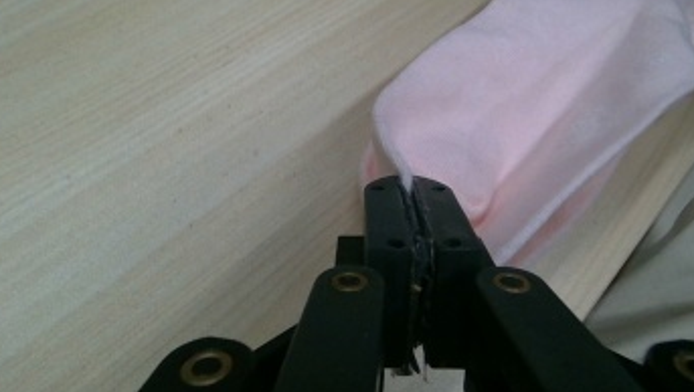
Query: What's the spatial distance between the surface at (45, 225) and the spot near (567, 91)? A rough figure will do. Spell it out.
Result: Seventeen centimetres
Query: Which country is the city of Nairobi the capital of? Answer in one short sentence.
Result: Nairobi is the capital of Kenya.
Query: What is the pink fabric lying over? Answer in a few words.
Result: A light wood-grain surface
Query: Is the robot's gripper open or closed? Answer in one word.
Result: Closed
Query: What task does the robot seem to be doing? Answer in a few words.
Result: Handling or folding a cloth
